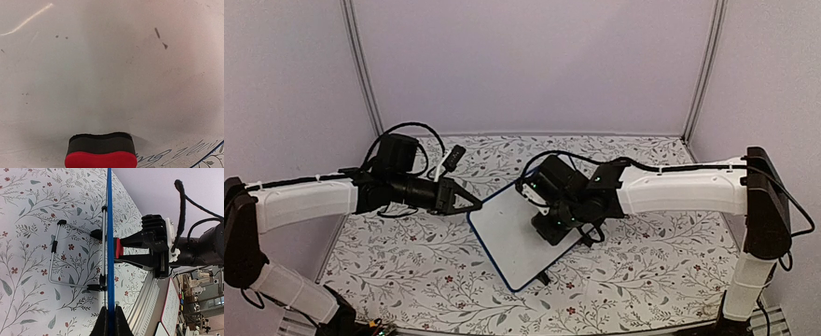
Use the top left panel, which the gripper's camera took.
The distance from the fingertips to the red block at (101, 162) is 1 in.
